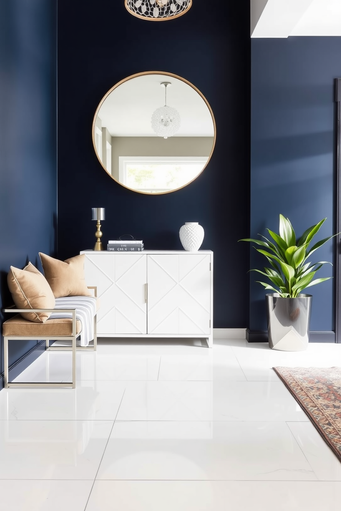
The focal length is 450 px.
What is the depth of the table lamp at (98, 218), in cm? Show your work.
Edge pixels: (98, 207), (98, 251)
Real span ≈ 39.2 cm
Apparent span = 251 - 207 = 44 px
Depth = focal length · real span / apparent span = 450 · 39.2 / 44 = 400.9 cm
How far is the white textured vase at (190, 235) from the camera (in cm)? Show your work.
Edge pixels: (192, 222), (192, 252)
Real span ≈ 26.5 cm
Apparent span = 252 - 222 = 30 px
Depth = focal length · real span / apparent span = 450 · 26.5 / 30 = 397.5 cm
